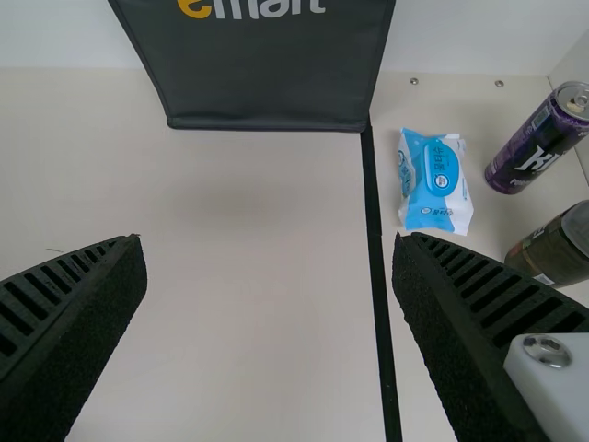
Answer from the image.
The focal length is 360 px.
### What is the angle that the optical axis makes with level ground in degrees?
65

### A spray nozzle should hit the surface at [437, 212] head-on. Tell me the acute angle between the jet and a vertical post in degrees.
59

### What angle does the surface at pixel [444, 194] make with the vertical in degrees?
71

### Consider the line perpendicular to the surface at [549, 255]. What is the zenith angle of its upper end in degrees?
88

